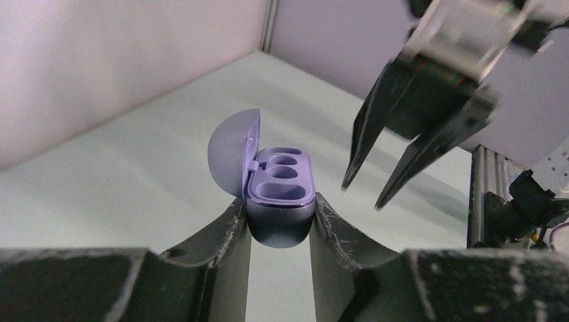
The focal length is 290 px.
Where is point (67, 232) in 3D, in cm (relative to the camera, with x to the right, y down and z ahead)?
(-30.3, 9.8, 39.5)

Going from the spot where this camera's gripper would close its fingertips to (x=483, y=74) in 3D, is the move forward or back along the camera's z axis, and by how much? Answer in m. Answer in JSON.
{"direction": "forward", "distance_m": 0.049}

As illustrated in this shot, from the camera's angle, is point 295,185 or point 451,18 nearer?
point 295,185

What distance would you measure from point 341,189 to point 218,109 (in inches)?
13.10

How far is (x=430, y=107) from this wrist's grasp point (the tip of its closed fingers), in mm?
158

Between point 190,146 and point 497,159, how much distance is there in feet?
2.62

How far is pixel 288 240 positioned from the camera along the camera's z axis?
0.281 feet

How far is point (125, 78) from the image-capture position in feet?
1.83

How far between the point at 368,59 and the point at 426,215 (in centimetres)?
48.3

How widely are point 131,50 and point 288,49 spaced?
0.53 metres

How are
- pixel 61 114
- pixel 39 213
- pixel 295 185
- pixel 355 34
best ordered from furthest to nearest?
pixel 355 34 → pixel 61 114 → pixel 39 213 → pixel 295 185

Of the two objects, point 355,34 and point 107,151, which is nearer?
point 107,151

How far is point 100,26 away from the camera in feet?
1.54

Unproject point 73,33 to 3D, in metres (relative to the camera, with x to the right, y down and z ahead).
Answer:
(-0.328, -0.196, 0.440)

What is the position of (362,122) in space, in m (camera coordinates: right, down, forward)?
(0.076, -0.039, 0.290)

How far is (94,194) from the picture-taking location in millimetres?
444

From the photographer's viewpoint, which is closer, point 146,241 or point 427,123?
point 427,123

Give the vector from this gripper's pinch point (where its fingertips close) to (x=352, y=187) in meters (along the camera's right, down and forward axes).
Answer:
(0.135, 0.034, 0.436)

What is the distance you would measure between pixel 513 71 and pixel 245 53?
71.4 centimetres

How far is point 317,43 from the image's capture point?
2.905ft

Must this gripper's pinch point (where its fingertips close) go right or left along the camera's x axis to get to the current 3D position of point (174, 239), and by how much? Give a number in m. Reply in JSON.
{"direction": "left", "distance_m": 0.164}

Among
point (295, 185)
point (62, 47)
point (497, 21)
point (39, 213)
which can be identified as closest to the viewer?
point (295, 185)

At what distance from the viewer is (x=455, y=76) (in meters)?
0.21

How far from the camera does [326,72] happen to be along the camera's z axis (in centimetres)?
92.4

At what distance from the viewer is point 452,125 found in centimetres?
21.6

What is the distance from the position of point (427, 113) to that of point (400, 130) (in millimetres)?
41

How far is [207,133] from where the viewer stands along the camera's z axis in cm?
60.1
